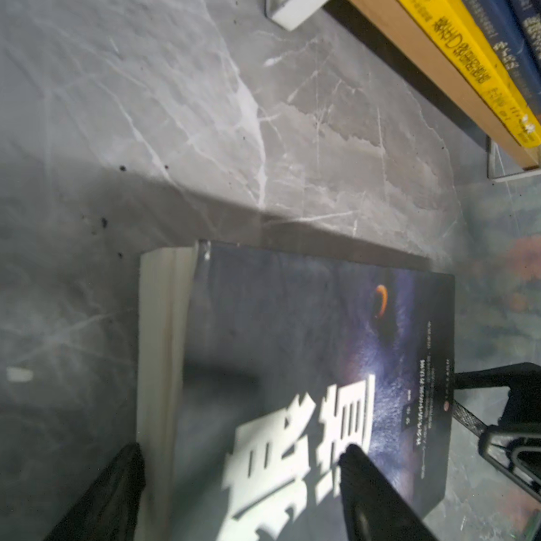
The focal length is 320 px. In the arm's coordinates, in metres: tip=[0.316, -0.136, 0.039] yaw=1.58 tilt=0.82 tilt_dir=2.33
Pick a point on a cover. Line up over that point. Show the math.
Cover: at (300, 339)
Where the gripper would land: (248, 460)
Error right in the picture ≈ 0.019 m
Error up in the picture ≈ 0.032 m
Picture right, in the arm's axes = (cos(yaw), sin(yaw)) = (cos(1.58), sin(1.58)) = (-0.009, 1.000)
Picture up, in the arm's axes = (-sin(yaw), cos(yaw)) = (-1.000, -0.009)
Move = error right * picture right + error up * picture up = 0.019 * (-0.009, 1.000) + 0.032 * (-1.000, -0.009) = (-0.032, 0.019) m
Target = tip + move = (0.316, -0.136) + (-0.032, 0.019) = (0.284, -0.117) m
Distance to move = sqrt((-0.032)^2 + 0.019^2) = 0.037 m
Already lined up (within 0.02 m)? 0.037 >= 0.02, so no
